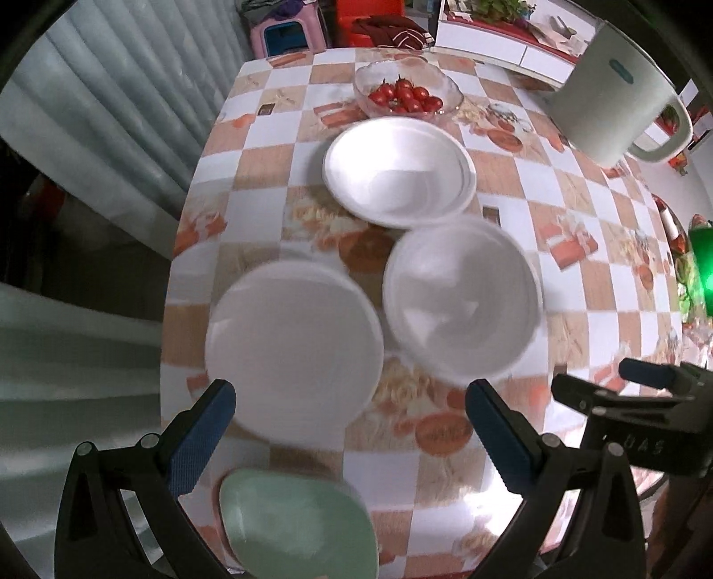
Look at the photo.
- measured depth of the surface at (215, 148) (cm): 26
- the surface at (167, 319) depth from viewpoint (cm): 22
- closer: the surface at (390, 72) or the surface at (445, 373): surface at (445, 373)
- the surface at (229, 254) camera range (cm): 23
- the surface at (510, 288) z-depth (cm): 20
